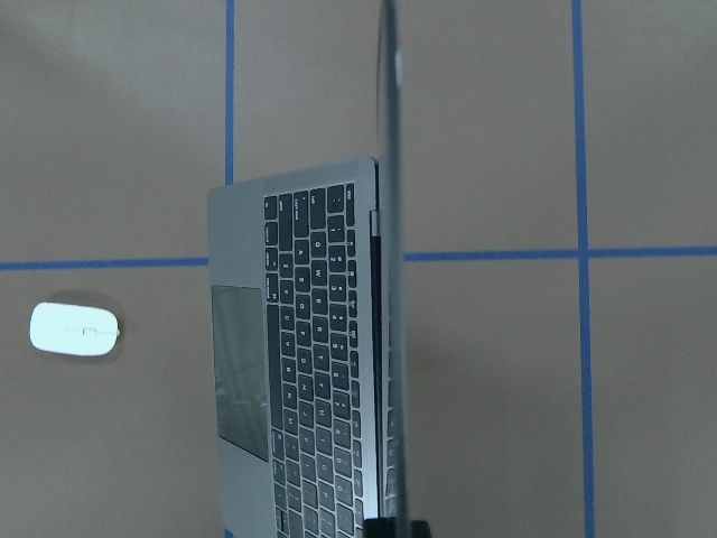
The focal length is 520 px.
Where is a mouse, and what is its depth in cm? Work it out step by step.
Position in the image: (68, 330)
Endpoints: (31, 325), (118, 335)
Apparent span = sqrt((118 - 31)^2 + (335 - 325)^2) = 88 px
Actual span: about 10.6 cm
Depth = focal length * actual span / apparent span = 520 * 10.6 / 88 = 62.6 cm
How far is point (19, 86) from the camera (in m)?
0.64
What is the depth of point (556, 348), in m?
0.55
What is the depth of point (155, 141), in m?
0.62
